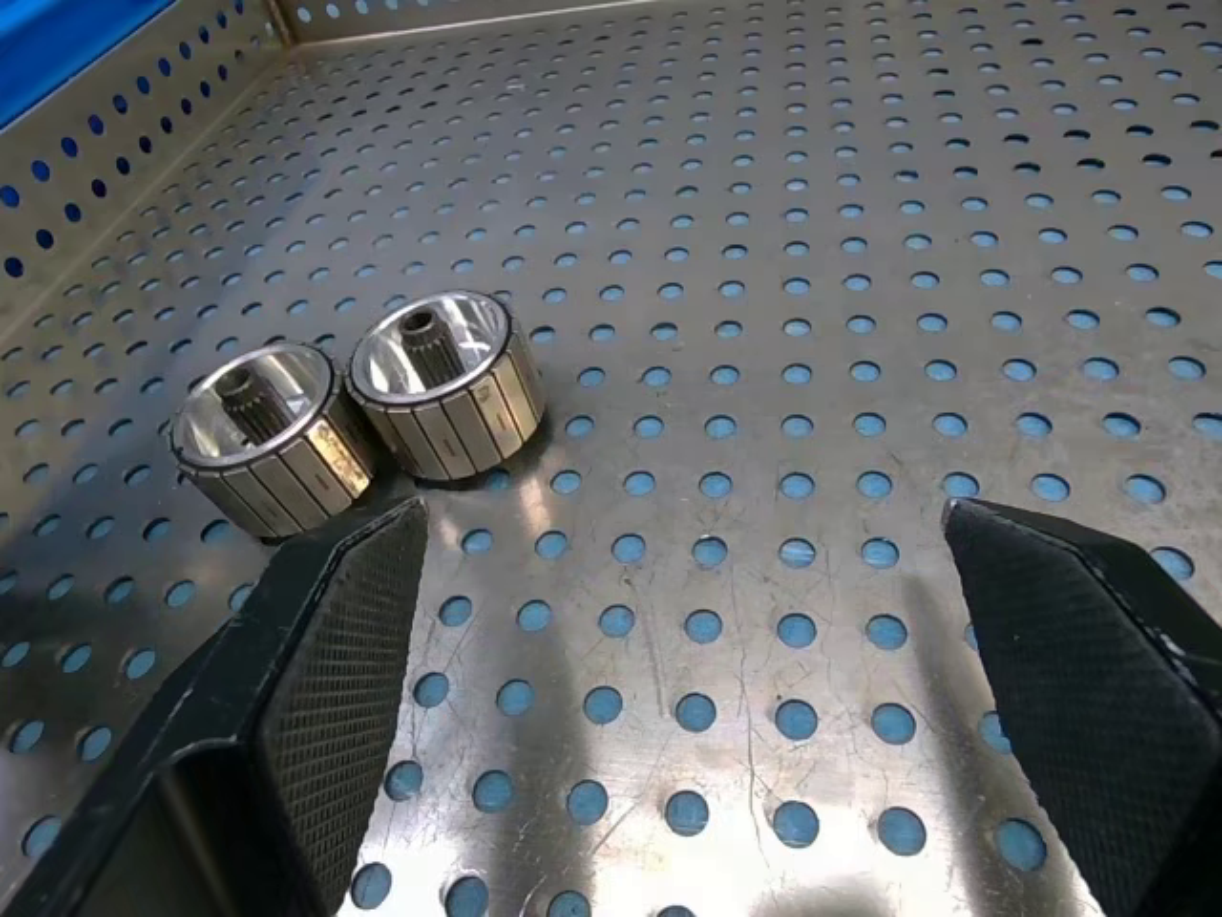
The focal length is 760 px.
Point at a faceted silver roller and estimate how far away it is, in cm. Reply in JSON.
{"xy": [461, 425], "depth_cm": 14.8}
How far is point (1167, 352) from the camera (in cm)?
15.0
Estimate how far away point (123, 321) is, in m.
0.224
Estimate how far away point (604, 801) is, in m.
0.114
